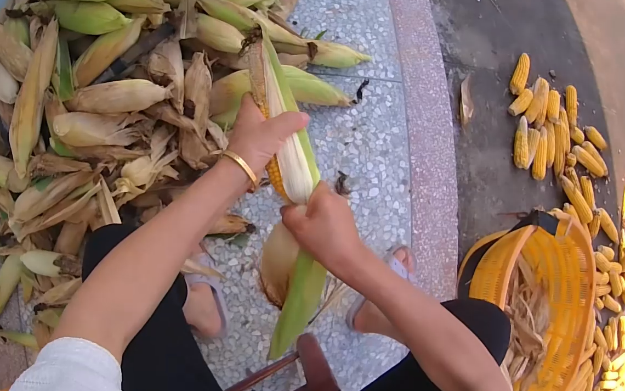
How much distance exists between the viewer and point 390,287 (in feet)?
1.141

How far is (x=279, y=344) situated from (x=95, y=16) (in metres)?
0.649

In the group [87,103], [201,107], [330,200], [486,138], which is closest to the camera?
[330,200]

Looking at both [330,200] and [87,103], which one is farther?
[87,103]

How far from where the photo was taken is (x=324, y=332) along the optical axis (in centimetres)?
80.5

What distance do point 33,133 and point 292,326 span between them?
57.6 cm

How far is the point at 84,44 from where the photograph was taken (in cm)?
55.5

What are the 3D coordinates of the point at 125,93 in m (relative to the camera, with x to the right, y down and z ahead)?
(-0.334, -0.194, 0.531)

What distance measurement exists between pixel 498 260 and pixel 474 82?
0.707 metres

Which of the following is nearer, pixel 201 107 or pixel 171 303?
pixel 171 303

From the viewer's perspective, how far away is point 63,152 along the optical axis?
482mm

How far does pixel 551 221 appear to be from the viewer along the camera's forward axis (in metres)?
0.747

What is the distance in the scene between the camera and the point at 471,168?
1.086 meters

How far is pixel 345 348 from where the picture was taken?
2.654 ft

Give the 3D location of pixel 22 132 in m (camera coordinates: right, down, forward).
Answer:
(-0.526, -0.133, 0.445)

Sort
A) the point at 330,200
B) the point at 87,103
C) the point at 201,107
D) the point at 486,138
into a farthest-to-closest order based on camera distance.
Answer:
the point at 486,138 > the point at 201,107 > the point at 87,103 > the point at 330,200

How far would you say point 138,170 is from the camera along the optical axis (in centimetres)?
60.4

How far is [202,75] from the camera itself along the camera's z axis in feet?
2.068

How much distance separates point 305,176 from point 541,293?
1.073m

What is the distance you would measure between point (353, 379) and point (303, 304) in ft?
1.768

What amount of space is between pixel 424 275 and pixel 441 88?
548mm

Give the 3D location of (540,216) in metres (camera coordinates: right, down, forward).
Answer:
(0.606, 0.041, 0.748)

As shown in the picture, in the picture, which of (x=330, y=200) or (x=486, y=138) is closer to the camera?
(x=330, y=200)
